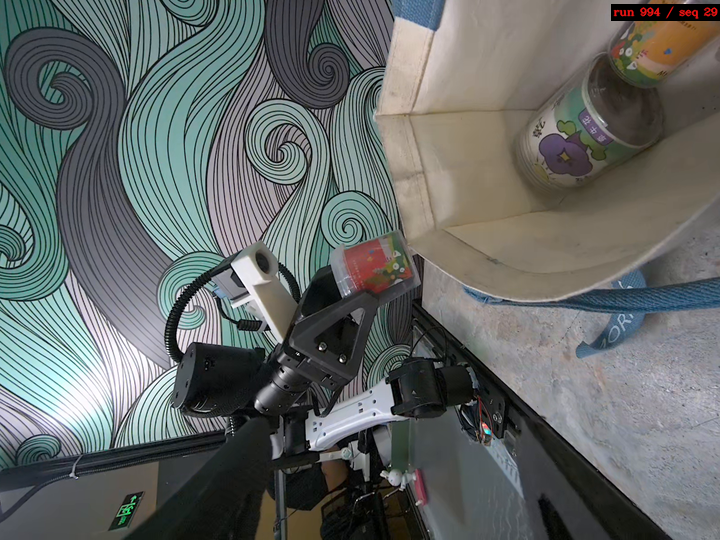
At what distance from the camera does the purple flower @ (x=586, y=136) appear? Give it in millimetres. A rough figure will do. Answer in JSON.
{"estimate_mm": 236}
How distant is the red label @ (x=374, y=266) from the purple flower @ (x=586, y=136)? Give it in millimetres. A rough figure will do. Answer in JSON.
{"estimate_mm": 205}
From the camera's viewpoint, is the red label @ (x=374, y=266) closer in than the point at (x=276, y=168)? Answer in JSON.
{"estimate": true}
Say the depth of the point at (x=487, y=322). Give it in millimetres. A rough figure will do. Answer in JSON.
{"estimate_mm": 485}
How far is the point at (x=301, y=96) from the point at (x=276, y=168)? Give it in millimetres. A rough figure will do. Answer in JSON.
{"estimate_mm": 158}
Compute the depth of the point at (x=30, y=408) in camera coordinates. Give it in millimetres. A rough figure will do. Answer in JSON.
{"estimate_mm": 697}
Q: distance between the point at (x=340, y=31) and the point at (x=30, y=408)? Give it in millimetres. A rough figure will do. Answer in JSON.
{"estimate_mm": 995}
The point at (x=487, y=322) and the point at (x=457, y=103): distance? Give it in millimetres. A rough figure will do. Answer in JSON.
{"estimate_mm": 335}
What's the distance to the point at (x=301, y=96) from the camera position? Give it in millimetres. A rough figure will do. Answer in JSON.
{"estimate_mm": 685}
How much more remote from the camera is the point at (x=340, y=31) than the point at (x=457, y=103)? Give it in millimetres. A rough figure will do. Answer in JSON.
{"estimate_mm": 408}
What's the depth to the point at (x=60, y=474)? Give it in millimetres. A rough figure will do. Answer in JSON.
{"estimate_mm": 714}
